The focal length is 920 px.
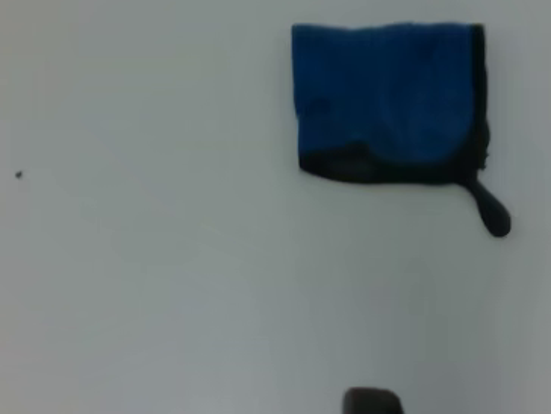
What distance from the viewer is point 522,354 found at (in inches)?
19.79

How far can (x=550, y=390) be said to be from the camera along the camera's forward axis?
0.495 m

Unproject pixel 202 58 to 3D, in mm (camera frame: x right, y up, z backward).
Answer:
(-46, 92, -569)

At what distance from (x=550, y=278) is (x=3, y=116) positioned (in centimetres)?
33.1

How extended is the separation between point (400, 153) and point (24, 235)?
220 mm

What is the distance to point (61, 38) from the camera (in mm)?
572

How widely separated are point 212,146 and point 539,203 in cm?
19.3

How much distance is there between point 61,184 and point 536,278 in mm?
276

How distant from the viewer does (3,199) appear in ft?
1.739

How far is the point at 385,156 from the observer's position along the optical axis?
21.08 inches

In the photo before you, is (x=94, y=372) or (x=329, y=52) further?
(x=329, y=52)

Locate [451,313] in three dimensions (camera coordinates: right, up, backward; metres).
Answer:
(0.097, -0.059, -0.510)

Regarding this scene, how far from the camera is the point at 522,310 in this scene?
51.2cm

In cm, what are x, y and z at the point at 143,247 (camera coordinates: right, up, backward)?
(-7.5, -2.3, -52.1)

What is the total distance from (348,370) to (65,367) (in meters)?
0.152

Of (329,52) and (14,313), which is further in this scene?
(329,52)

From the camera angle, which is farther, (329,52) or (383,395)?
(329,52)

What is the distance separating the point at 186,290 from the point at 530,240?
19.7 centimetres

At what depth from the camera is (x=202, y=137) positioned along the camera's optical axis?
54.8 cm

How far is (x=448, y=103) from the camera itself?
21.54 inches

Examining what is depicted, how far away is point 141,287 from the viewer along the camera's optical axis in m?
0.512
